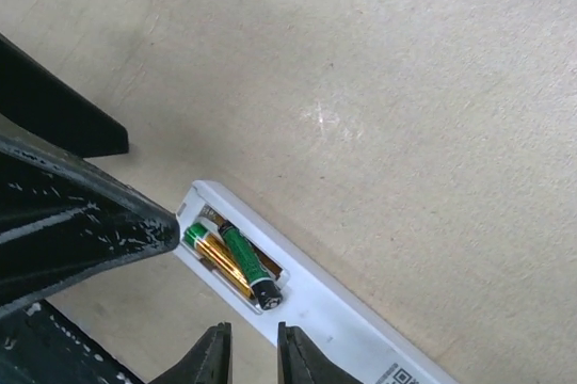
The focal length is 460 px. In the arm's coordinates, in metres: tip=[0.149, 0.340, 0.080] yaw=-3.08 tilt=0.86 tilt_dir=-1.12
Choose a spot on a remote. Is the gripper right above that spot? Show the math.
Remote: at (335, 318)
Where the gripper would land: (301, 308)
Error right in the image ≈ 0.014 m
Error up in the image ≈ -0.004 m
Image right, in the arm's axes = (cos(yaw), sin(yaw)) = (cos(-3.08), sin(-3.08)) = (-0.998, -0.062)
Image up, in the arm's axes = (-sin(yaw), cos(yaw)) = (0.062, -0.998)
Move = error right · image right + error up · image up = 0.014 · (-0.998, -0.062) + (-0.004) · (0.062, -0.998) = (-0.014, 0.003) m
Goal = tip + move = (0.149, 0.340) + (-0.014, 0.003) = (0.135, 0.343) m
Distance to move = √((-0.014)² + 0.003²) = 0.014 m
Lined up (within 0.02 m)? 0.014 < 0.02, so yes
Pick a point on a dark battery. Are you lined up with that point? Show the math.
Dark battery: at (249, 269)
Where the gripper would land: (301, 308)
Error right in the image ≈ -0.021 m
Error up in the image ≈ 0.015 m
Image right, in the arm's axes = (cos(yaw), sin(yaw)) = (cos(-3.08), sin(-3.08)) = (-0.998, -0.062)
Image up, in the arm's axes = (-sin(yaw), cos(yaw)) = (0.062, -0.998)
Move = error right · image right + error up · image up = -0.021 · (-0.998, -0.062) + 0.015 · (0.062, -0.998) = (0.022, -0.014) m
Goal = tip + move = (0.149, 0.340) + (0.022, -0.014) = (0.171, 0.326) m
Distance to move = √(0.022² + (-0.014)²) = 0.026 m
Lined up (within 0.02 m)? 0.026 ≥ 0.02, so no
